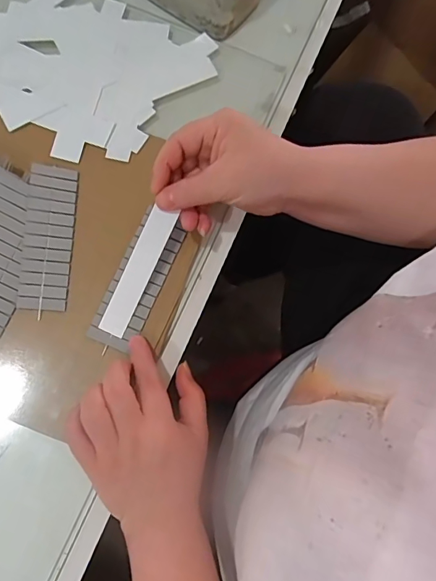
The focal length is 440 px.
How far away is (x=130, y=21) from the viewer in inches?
16.93

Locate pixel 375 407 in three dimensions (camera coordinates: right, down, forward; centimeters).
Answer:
(8.9, 7.1, 27.4)

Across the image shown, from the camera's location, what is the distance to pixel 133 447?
0.295m

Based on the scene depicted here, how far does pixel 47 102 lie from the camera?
39.2 centimetres

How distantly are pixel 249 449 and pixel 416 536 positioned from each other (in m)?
0.185

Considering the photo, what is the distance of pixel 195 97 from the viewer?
42.6cm

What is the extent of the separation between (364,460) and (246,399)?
229 millimetres

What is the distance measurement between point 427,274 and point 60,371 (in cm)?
27.1

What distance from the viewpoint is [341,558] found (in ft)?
0.754

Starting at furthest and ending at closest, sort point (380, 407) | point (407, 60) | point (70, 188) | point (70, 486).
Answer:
1. point (407, 60)
2. point (70, 188)
3. point (70, 486)
4. point (380, 407)

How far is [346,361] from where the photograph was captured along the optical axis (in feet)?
1.034

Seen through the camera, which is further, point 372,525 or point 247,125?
point 247,125

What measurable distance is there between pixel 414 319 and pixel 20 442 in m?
0.295

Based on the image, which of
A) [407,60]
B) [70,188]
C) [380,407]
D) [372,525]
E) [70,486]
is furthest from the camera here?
[407,60]

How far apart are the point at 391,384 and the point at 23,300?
27.1 cm

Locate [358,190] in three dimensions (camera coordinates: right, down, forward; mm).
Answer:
(104, -75, 373)

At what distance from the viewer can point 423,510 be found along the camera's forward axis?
223 mm

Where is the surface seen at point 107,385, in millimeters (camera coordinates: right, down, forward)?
(-79, 68, 300)

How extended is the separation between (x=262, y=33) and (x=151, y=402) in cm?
36.2

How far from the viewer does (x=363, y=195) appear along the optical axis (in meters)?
0.375

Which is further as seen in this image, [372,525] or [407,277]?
[407,277]

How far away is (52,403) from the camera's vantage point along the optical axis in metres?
0.330

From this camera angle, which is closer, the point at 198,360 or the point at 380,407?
the point at 380,407
